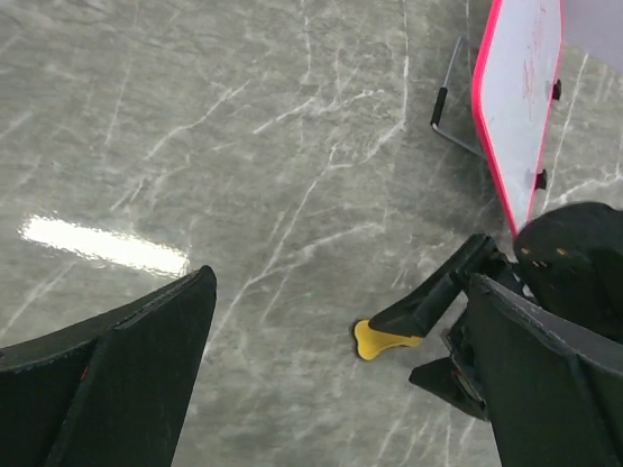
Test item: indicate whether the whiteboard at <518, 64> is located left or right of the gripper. right
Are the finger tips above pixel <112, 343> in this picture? yes
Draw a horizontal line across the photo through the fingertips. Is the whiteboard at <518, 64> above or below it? above
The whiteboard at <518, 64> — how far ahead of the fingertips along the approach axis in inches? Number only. 12.1
